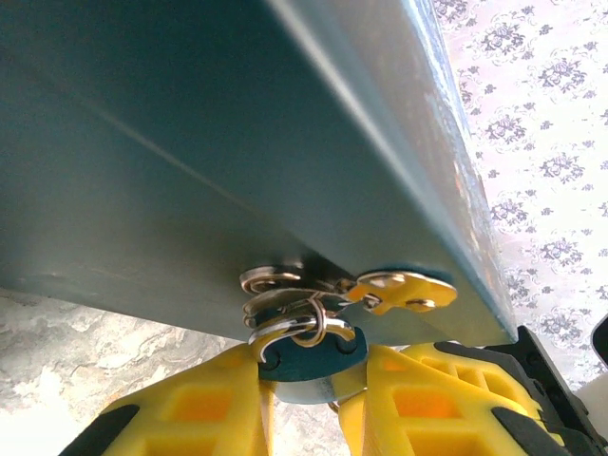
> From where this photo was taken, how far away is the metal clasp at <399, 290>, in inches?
About 2.6 inches
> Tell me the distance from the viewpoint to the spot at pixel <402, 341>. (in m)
About 0.123 meters
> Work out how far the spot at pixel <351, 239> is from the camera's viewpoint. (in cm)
About 5.4 centimeters
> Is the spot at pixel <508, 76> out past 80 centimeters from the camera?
No
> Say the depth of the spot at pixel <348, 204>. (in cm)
About 4.6 centimeters
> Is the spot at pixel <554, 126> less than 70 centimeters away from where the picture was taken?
Yes
